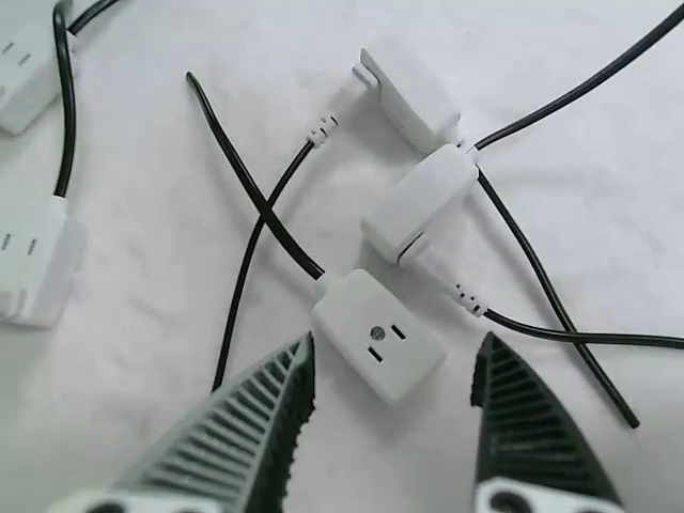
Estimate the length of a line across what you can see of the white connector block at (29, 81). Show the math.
Physical size ~ 4.6 cm
Opposite edges: (29, 24), (29, 124)
Size in pixels = 124 - 24 = 100 px
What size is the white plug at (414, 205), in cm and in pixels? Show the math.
Physical size ~ 5.1 cm
Opposite edges: (374, 246), (465, 155)
Size in pixels = sqrt((465 - 374)**2 + (246 - 155)**2) = 129 px
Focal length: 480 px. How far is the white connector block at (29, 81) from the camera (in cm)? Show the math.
Depth = focal length * physical size / size in pixels = 480 * 4.6 / 100 = 22.1 cm
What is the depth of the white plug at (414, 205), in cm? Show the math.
Depth = focal length * physical size / size in pixels = 480 * 5.1 / 129 = 19.0 cm
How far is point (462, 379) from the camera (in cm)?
19.3
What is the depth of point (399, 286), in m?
0.20
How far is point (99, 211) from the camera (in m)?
0.22
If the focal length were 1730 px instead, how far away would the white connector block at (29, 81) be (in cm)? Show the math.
Depth = focal length * physical size / size in pixels = 1730 * 4.6 / 100 = 79.6 cm
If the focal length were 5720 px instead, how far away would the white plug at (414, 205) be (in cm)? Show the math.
Depth = focal length * physical size / size in pixels = 5720 * 5.1 / 129 = 226.1 cm
